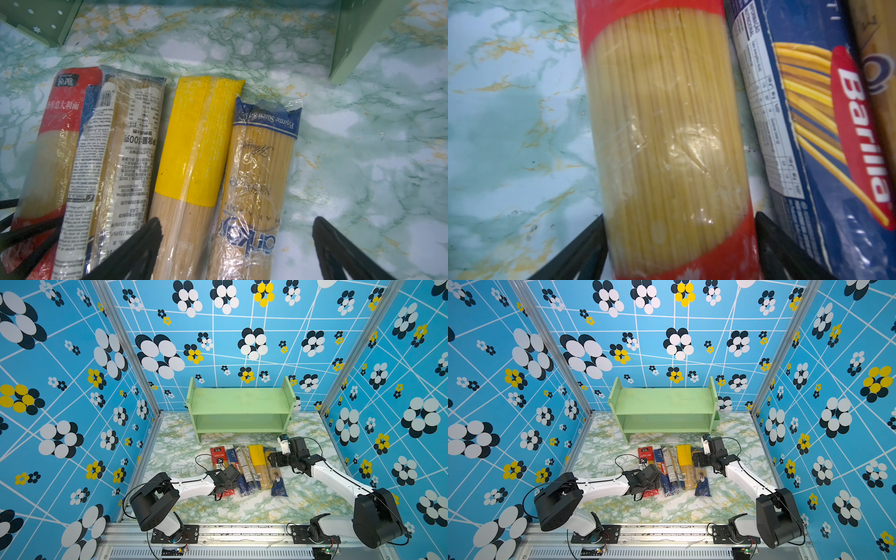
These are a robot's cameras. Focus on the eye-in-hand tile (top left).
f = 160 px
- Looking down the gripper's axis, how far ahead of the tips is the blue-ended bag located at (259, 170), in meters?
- 0.063 m
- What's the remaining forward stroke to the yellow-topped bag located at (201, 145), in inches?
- 3.5 in
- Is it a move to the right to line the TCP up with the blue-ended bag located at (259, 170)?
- yes
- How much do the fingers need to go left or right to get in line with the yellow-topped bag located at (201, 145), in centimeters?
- left: 3.7 cm
